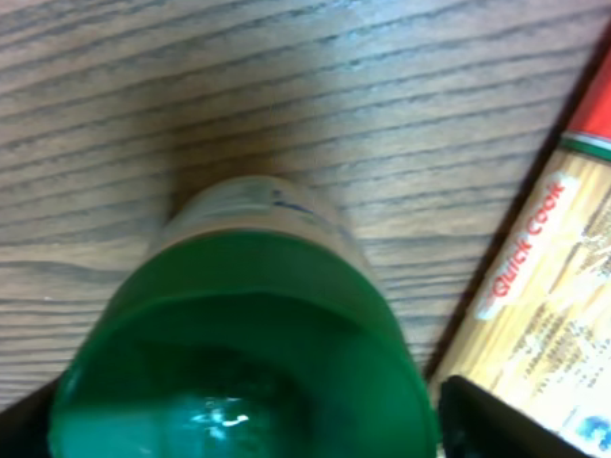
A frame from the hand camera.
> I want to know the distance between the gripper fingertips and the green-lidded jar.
3.0 cm.
